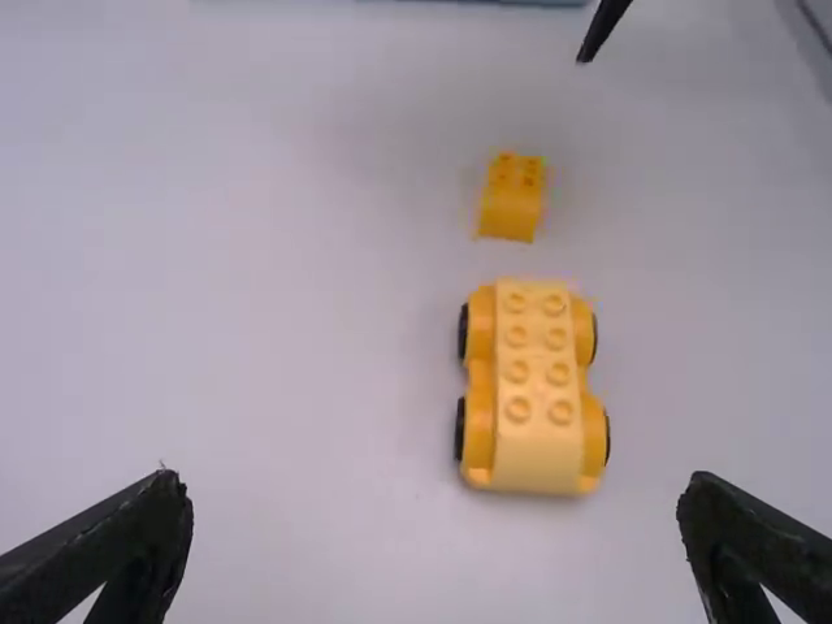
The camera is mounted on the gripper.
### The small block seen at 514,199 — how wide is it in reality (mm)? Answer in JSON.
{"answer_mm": 33}

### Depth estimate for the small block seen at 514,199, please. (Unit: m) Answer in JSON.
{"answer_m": 0.277}

